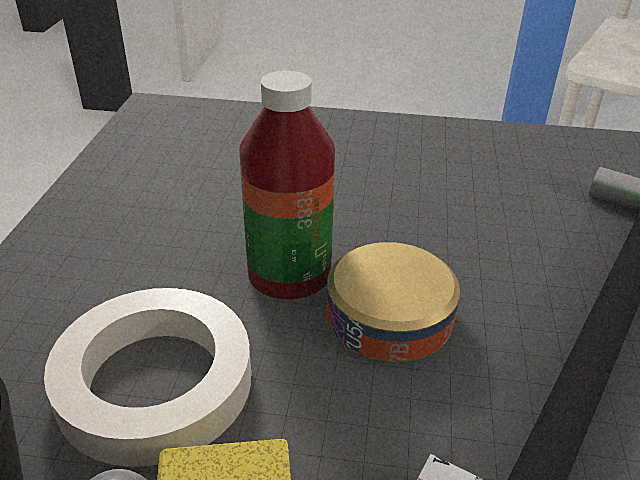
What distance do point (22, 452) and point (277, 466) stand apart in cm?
14.9

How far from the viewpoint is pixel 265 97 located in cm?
38.0

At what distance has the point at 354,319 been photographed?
1.282 ft

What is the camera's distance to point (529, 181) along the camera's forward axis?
0.577 m

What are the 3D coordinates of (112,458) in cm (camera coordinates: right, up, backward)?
(-10.9, -11.5, -34.1)

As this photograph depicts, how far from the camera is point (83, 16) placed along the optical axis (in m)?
1.966

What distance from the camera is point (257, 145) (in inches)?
15.41

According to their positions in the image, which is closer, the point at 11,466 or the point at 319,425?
the point at 11,466

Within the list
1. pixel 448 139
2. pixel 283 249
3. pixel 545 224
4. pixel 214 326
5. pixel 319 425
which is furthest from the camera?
pixel 448 139

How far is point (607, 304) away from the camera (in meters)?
0.414

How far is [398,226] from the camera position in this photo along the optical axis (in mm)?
520

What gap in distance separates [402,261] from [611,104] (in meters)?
2.120

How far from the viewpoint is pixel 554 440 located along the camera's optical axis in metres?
0.331

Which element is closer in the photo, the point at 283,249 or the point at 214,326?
the point at 214,326

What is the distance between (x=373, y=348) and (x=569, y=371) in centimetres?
11.3

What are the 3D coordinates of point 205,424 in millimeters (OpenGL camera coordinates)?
(-61, -98, -345)

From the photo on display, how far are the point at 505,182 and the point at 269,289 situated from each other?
251mm
